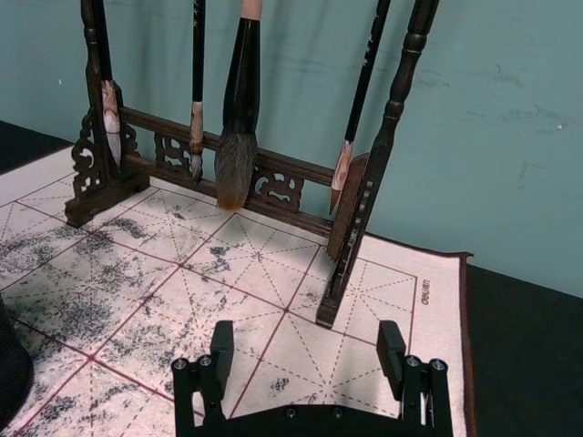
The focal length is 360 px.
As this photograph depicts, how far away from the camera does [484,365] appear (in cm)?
26.7

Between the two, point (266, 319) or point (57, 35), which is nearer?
point (266, 319)

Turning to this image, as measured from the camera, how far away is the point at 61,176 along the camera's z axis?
40.0 cm

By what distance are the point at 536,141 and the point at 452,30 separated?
12.4 centimetres

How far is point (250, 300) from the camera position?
0.290 m

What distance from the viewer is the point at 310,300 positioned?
300 millimetres

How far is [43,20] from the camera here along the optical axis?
41.3 centimetres

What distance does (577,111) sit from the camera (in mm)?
297

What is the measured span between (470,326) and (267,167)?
0.705ft

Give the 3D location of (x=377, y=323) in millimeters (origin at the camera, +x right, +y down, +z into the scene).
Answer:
(71, 85, 289)

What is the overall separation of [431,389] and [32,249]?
324 mm

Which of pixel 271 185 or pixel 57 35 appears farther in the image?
pixel 57 35

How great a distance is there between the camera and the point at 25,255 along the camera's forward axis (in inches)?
11.65

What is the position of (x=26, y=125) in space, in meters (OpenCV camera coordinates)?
(-0.361, -0.129, 0.488)

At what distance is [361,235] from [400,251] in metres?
0.123

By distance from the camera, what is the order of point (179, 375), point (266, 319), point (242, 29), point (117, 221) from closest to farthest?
point (179, 375)
point (242, 29)
point (266, 319)
point (117, 221)

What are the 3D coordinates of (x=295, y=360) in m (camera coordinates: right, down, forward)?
(0.004, 0.099, 0.251)

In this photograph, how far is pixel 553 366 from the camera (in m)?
0.276

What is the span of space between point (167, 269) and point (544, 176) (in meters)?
0.349

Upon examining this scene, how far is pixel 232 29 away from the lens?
1.149 ft

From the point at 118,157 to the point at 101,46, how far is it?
3.58 inches

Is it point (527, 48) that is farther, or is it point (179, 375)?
point (527, 48)

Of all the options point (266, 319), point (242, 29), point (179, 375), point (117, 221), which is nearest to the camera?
point (179, 375)
